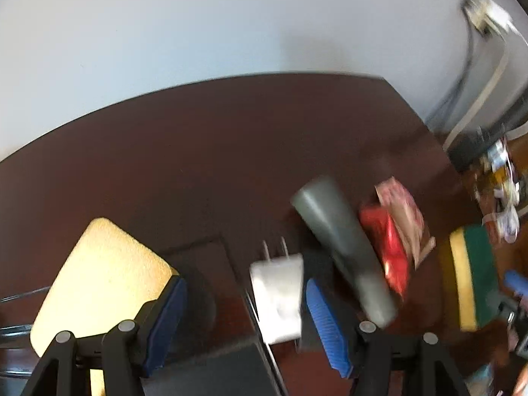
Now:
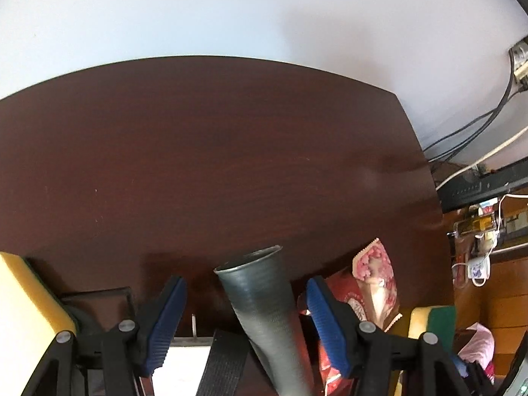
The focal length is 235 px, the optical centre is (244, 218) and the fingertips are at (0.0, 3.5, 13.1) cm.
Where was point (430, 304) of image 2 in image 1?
[462, 224]
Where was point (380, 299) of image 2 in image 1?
[409, 218]
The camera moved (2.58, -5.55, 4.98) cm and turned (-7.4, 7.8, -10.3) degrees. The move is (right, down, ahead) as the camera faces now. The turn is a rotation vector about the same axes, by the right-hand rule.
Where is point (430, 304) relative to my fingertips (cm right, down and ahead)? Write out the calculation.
Match in image 1: (462, 224)
Lens distortion: too large to triangulate
Depth by eye: about 18.4 cm
Right of the camera: about 20.5 cm
Down from the camera: about 9.4 cm
Offset = (right, down, depth) - fingertips = (20.5, 9.4, 18.4) - (0.0, 3.5, 13.1) = (20.5, 5.9, 5.3) cm
Between the fingers? no
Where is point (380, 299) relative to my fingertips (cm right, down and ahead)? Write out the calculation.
Match in image 1: (409, 218)
Lens distortion: too large to triangulate
Depth by eye: about 13.7 cm
Right of the camera: about 9.5 cm
Down from the camera: about 5.7 cm
Offset = (right, down, depth) - fingertips = (9.5, 5.7, 13.7) - (0.0, 3.5, 13.1) = (9.5, 2.2, 0.6) cm
Between the fingers? no
